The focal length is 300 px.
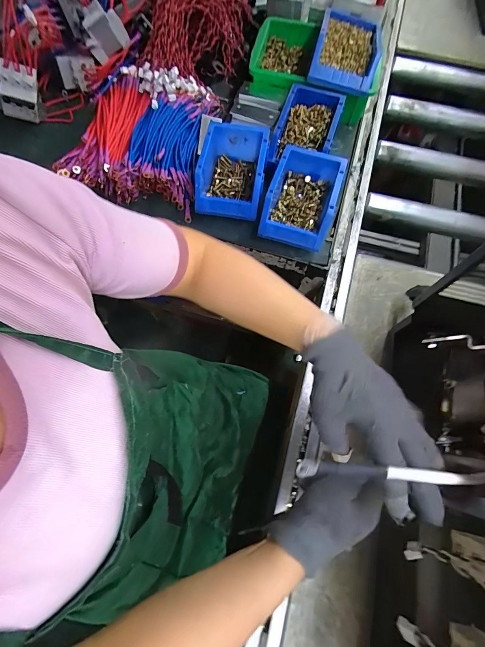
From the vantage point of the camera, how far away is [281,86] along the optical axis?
1.872ft

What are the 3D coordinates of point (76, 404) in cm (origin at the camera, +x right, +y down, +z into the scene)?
(-12.1, 5.9, 22.2)

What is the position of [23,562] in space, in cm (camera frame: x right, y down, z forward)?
(-12.9, 14.0, 17.7)

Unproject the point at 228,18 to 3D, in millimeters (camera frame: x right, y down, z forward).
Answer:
(-27, -613, 607)

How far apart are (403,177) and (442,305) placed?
44.0 cm

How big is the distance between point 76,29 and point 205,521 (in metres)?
0.91

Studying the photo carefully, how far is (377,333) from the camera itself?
19.65 inches

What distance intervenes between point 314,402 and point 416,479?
0.325 feet

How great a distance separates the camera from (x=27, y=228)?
187 millimetres

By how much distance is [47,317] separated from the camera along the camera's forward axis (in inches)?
8.04

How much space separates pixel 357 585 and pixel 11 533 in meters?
0.41

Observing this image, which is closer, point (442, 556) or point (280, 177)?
point (442, 556)

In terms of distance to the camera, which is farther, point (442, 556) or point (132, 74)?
point (132, 74)

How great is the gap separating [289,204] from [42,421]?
463 millimetres

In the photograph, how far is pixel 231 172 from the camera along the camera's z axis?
55.8 cm

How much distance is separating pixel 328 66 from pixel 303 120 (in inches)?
3.84

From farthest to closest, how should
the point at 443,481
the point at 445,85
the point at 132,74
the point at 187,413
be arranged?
the point at 445,85 → the point at 132,74 → the point at 187,413 → the point at 443,481

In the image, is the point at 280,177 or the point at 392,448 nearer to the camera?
the point at 392,448

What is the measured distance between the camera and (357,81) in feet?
1.79

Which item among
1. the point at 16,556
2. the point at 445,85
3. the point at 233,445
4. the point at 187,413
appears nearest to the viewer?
the point at 16,556

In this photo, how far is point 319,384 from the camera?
27.7cm

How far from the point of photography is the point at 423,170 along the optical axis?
670mm

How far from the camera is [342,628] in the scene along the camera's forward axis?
36.3 centimetres
